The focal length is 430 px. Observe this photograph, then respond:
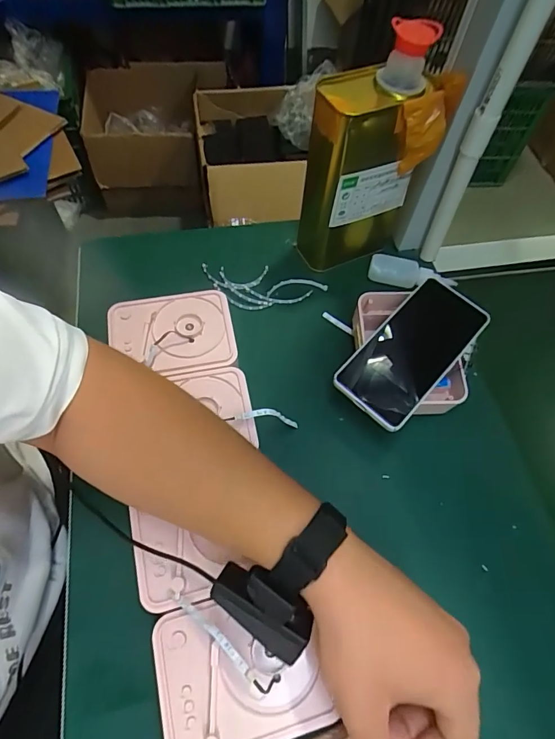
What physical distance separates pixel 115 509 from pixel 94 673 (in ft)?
0.409

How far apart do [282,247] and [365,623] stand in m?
0.432

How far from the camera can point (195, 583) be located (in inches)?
13.17

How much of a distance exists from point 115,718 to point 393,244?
1.855 ft

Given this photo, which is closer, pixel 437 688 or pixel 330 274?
pixel 437 688

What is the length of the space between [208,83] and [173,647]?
4.999 ft

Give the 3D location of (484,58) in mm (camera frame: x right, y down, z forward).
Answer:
(176, -264, 366)

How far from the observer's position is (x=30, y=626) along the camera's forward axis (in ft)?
1.305

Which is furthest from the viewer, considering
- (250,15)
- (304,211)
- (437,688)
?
(250,15)

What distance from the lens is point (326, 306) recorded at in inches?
20.26

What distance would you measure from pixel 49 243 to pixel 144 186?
586 millimetres

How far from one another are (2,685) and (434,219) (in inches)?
23.51

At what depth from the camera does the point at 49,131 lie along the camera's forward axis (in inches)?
38.85

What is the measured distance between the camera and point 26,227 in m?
0.943

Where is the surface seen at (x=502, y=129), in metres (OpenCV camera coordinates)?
(0.794, -0.850, 1.525)

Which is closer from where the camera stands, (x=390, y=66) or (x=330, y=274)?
(x=390, y=66)

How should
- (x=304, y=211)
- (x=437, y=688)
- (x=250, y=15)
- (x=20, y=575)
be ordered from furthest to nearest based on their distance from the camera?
(x=250, y=15)
(x=304, y=211)
(x=20, y=575)
(x=437, y=688)

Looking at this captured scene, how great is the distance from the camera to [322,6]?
5.392 feet

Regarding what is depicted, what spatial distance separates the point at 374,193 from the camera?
1.509 ft

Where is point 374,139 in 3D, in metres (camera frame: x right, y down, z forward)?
(0.091, -0.215, 0.404)

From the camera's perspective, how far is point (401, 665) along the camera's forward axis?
252 millimetres

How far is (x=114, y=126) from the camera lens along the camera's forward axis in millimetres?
1352
